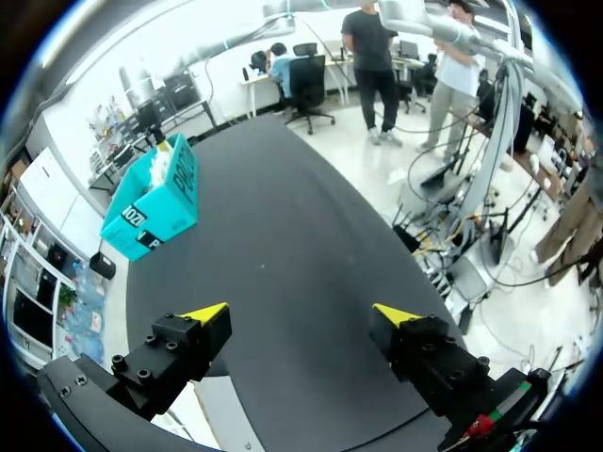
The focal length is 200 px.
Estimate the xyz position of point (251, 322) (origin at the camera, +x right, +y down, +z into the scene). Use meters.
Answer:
(-0.090, 0.163, 0.320)

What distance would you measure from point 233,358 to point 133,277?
0.415 metres

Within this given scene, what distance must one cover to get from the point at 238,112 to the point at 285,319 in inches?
127.42

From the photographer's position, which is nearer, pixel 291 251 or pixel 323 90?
pixel 291 251

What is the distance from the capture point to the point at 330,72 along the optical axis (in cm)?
251.9

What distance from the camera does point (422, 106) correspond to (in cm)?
224.6

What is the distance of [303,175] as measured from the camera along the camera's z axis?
0.524 metres

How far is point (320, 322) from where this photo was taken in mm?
303

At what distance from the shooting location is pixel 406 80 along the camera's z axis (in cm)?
214.8

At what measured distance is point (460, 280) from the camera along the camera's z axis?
772mm

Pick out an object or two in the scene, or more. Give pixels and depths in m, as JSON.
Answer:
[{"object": "black table", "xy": [301, 244], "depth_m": 0.399}, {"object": "teal shoebox", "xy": [154, 198], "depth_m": 0.373}]

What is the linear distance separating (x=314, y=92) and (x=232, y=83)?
1392mm

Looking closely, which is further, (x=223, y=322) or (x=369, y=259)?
(x=369, y=259)

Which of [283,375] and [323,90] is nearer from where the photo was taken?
[283,375]

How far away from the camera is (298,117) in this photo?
2327 mm

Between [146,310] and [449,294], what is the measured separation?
48.73 inches

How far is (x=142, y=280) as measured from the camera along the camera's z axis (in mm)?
410

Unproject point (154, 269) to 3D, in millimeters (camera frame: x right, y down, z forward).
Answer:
(-396, 105, 423)
